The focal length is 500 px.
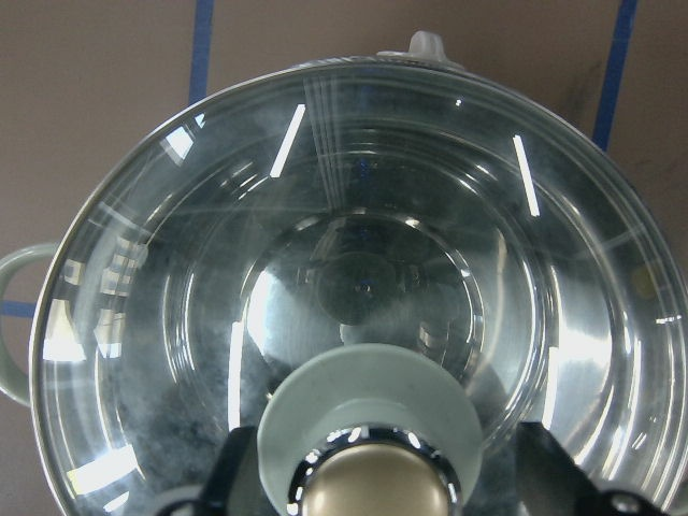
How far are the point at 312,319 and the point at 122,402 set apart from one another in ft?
0.32

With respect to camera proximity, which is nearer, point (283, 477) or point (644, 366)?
point (283, 477)

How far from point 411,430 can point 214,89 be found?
0.757ft

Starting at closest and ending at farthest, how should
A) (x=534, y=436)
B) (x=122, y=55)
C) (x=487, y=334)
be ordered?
(x=534, y=436)
(x=487, y=334)
(x=122, y=55)

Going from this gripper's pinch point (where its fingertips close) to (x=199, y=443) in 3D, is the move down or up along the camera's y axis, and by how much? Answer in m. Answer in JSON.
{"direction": "down", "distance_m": 0.024}

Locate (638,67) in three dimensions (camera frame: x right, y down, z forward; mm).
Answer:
(168, -109, 288)

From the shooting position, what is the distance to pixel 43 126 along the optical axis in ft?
0.97

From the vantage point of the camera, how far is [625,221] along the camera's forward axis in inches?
6.93

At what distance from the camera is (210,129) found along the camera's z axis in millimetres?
179

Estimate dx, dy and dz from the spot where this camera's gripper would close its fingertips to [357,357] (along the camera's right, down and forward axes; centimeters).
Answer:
(-0.9, -2.6, 0.3)

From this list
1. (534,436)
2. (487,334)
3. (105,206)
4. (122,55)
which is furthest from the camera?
(122,55)

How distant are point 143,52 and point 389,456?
265 millimetres

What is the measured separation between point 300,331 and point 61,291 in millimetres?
116

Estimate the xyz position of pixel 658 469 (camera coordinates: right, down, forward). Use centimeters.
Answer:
(11.4, 8.0, 18.3)

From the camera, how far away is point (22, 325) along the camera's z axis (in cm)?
31.7

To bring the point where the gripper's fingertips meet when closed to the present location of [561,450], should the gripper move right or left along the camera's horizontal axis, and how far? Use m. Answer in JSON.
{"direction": "right", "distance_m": 0.044}

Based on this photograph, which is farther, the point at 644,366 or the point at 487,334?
the point at 487,334

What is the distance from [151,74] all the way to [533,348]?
26.0 centimetres

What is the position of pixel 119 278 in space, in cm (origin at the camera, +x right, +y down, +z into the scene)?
(-9.0, 0.9, 19.4)

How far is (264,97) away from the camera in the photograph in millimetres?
174

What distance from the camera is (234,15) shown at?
285 mm

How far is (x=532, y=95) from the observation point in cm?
29.1

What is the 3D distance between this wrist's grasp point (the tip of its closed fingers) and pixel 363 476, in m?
0.02

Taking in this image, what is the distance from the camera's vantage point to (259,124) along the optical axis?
0.603 feet

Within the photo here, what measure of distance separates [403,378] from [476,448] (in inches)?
1.35

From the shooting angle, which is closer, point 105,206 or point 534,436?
point 534,436

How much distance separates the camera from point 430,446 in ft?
0.47
